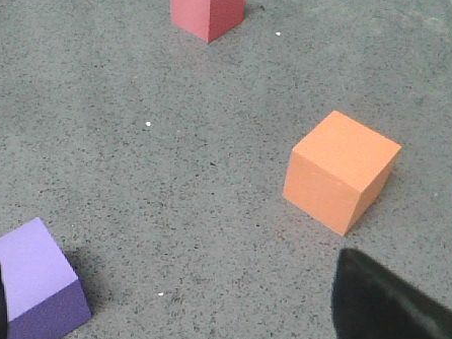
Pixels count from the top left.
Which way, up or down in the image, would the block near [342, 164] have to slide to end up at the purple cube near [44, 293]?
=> down
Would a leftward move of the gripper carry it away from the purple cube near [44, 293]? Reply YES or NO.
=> NO
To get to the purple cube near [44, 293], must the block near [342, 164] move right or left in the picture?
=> left
